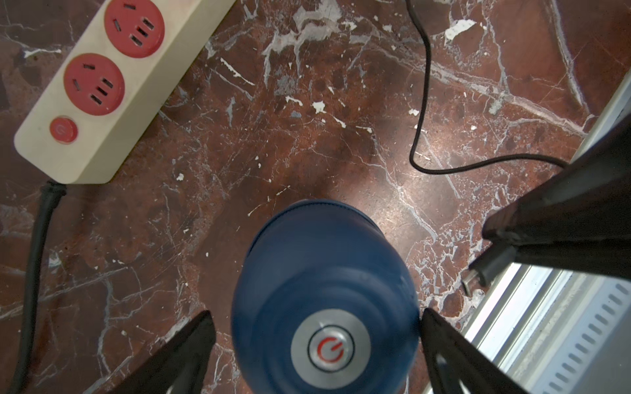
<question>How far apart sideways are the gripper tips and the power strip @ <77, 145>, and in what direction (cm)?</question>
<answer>Left by 15.9 cm.</answer>
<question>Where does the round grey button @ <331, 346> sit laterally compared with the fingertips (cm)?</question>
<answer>Right by 0.6 cm.</answer>
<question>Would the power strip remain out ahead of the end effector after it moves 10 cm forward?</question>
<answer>No.</answer>
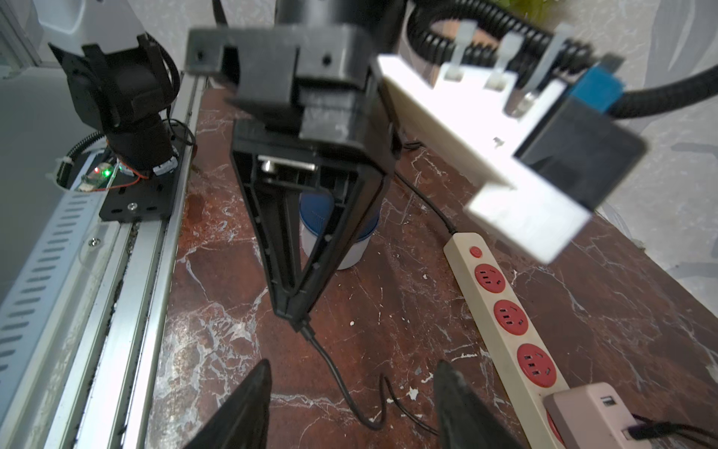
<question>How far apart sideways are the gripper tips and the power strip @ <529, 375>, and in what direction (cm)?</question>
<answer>Right by 16.8 cm.</answer>
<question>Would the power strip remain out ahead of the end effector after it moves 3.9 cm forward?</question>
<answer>Yes.</answer>
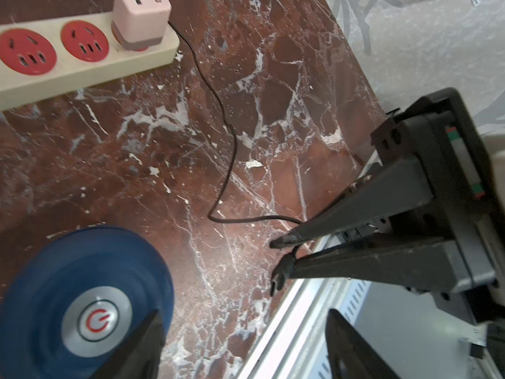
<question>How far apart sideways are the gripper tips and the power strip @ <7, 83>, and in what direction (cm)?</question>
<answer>Left by 18.0 cm.</answer>
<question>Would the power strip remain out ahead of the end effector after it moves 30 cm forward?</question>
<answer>No.</answer>
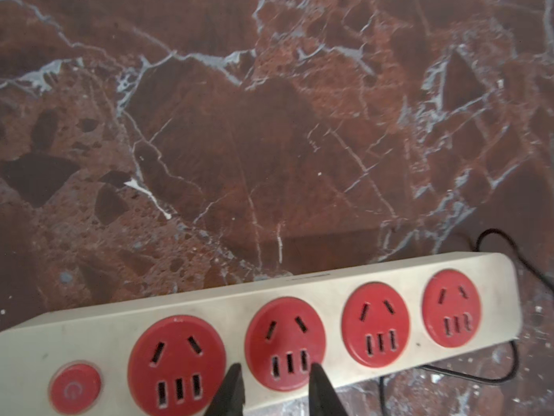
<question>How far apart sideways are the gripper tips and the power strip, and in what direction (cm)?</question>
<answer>Left by 7.2 cm.</answer>
